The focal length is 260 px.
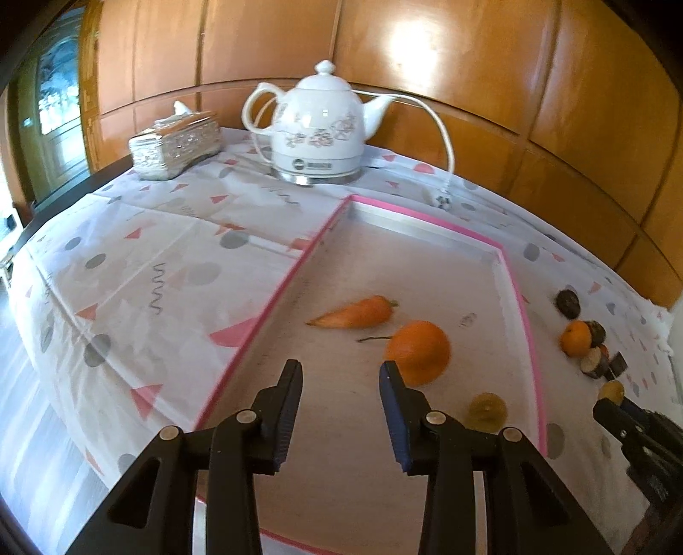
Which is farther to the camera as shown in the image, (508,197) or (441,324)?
(508,197)

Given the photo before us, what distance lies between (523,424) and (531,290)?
198 millimetres

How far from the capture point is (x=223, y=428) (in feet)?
0.22

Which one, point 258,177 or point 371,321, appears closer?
point 371,321

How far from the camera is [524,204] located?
0.41 m

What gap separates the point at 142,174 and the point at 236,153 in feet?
0.66

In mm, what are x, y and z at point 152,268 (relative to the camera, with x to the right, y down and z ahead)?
(-181, -28, 207)

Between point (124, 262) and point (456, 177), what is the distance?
51.3 centimetres

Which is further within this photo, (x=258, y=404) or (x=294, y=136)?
(x=294, y=136)

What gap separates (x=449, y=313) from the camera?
207 millimetres

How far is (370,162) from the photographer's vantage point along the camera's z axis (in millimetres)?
437

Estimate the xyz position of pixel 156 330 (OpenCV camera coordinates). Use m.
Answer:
(-0.137, 0.025, 0.161)

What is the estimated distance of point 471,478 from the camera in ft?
0.16

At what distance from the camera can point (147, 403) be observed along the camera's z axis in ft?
0.40

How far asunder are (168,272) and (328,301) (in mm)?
152

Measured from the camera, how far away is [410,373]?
139 millimetres

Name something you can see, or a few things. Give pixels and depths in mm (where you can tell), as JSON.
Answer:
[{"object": "white electric kettle", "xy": [317, 127], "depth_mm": 301}, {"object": "orange", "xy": [420, 352], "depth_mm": 137}, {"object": "small yellowish fruit", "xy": [486, 409], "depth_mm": 129}, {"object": "silver tissue box", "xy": [175, 143], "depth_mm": 335}, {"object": "carrot", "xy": [357, 313], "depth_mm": 177}, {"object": "pink-rimmed tray", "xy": [272, 294]}]

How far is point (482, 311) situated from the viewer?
0.21 meters
